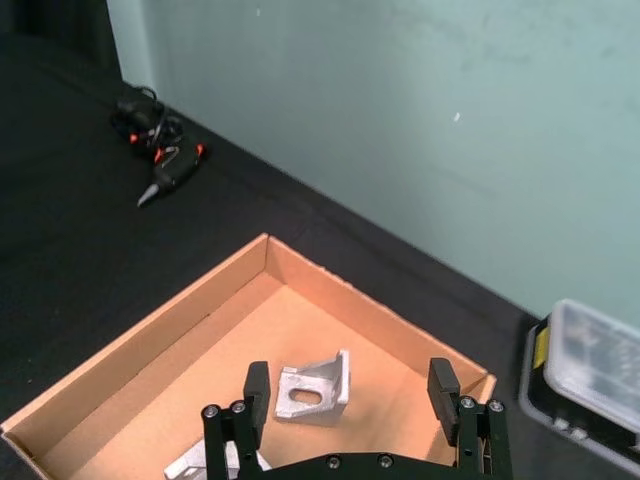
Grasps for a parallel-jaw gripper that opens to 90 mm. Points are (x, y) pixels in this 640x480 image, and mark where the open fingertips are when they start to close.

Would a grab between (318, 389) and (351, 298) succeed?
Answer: No

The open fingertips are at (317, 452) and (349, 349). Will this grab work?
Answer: Yes

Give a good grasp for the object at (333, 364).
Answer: [[299, 453], [345, 342]]

